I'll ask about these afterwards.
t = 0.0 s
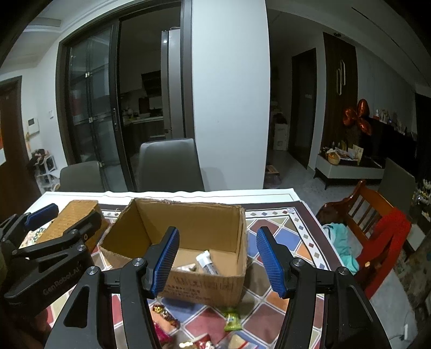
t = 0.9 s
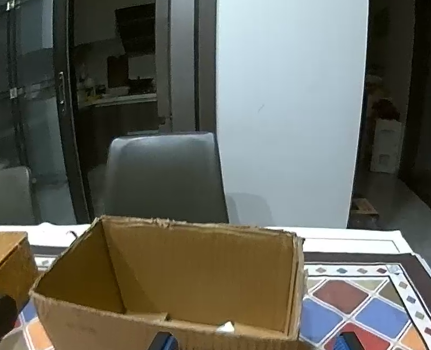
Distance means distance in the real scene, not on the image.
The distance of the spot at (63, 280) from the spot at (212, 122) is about 112.7 centimetres.
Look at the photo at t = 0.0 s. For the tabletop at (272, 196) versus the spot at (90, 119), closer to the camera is the tabletop at (272, 196).
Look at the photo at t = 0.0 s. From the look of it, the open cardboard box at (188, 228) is 34.7 centimetres from the camera.
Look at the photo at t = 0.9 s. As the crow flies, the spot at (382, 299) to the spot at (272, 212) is 104.9 centimetres.
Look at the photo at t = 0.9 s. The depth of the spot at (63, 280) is 30.1 centimetres.
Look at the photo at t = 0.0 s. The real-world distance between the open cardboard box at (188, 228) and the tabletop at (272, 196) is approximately 37.2 centimetres.
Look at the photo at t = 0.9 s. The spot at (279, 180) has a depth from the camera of 142.4 centimetres.
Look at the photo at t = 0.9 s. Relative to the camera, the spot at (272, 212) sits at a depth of 147.6 centimetres.
